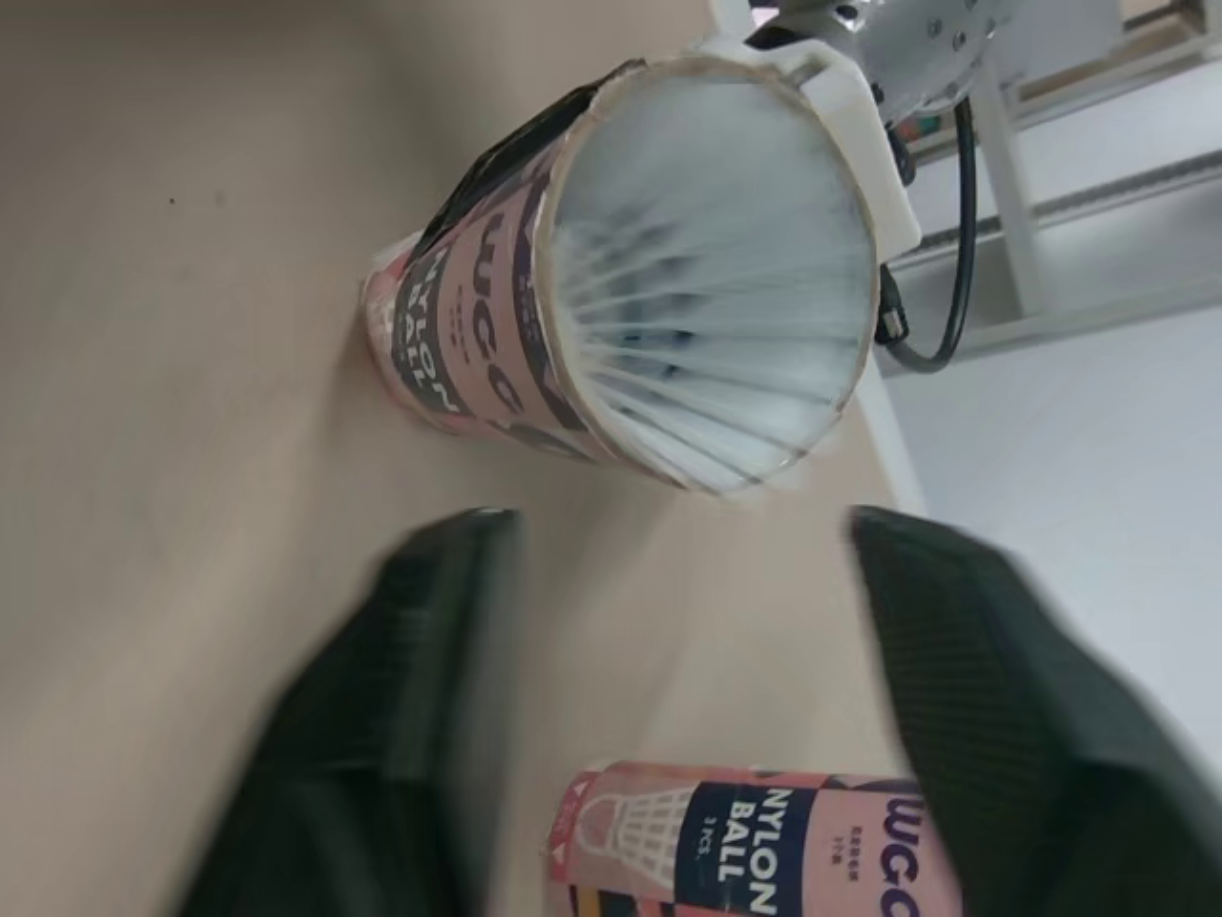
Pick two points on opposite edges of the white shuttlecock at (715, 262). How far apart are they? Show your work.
Physical span: about 7.4 cm
Opposite edges: (715, 75), (715, 490)
Apparent span = 490 - 75 = 415 px
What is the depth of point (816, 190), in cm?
14.8
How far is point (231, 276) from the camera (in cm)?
19.5
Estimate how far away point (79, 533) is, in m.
0.16
